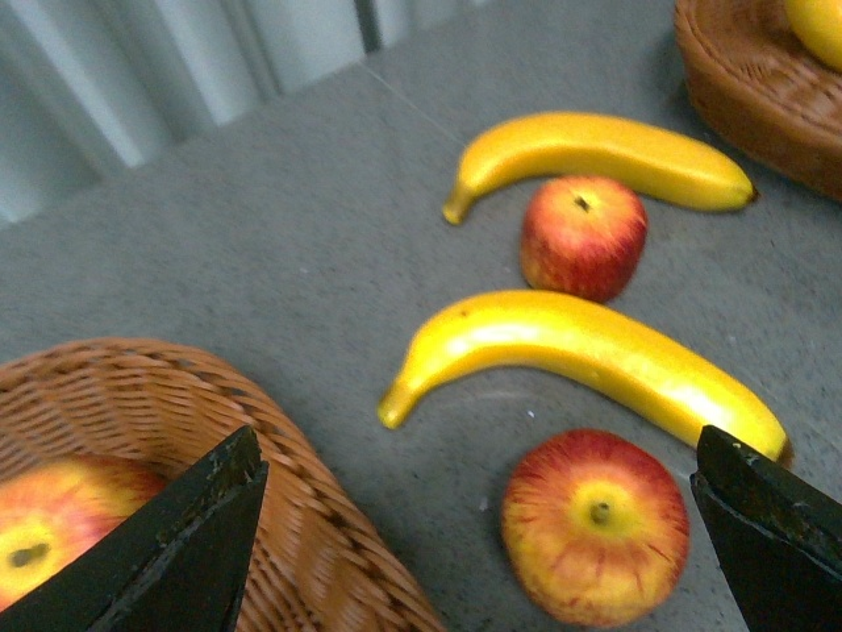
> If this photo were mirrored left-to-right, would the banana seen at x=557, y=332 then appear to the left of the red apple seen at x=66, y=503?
Yes.
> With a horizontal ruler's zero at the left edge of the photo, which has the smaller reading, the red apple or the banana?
The red apple.
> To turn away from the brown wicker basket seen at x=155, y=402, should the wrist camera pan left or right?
Right.
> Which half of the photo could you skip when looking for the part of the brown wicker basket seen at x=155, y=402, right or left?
Right.
